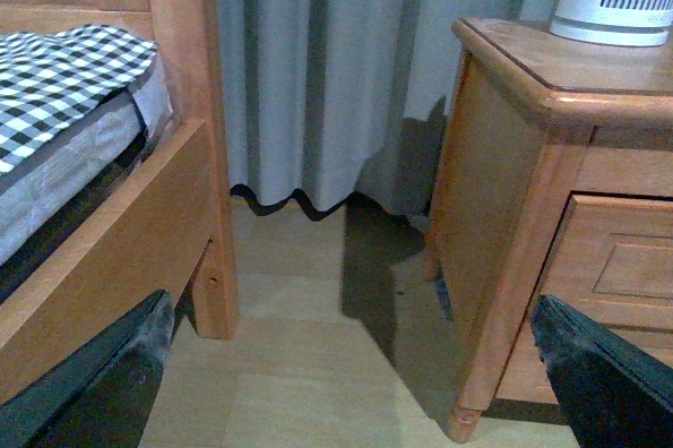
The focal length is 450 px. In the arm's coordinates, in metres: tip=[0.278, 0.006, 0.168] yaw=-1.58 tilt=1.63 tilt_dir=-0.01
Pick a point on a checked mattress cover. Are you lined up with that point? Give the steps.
Checked mattress cover: at (29, 84)
Going straight down, the gripper lands: below the picture
Offset right in the picture: about -0.221 m
Offset up in the picture: about 0.267 m
Picture right, in the arm's axes = (cos(yaw), sin(yaw)) = (cos(-1.58), sin(-1.58)) = (-0.009, -1.000)
Picture up, in the arm's axes = (-sin(yaw), cos(yaw)) = (1.000, -0.009)
Move = offset right * picture right + offset up * picture up = -0.221 * (-0.009, -1.000) + 0.267 * (1.000, -0.009) = (0.269, 0.219) m
Goal = tip + move = (0.278, 0.006) + (0.269, 0.219) = (0.547, 0.225) m
Length of the move = sqrt(0.269^2 + 0.219^2) = 0.347 m
Lined up (within 0.02 m)? 0.347 >= 0.02, so no
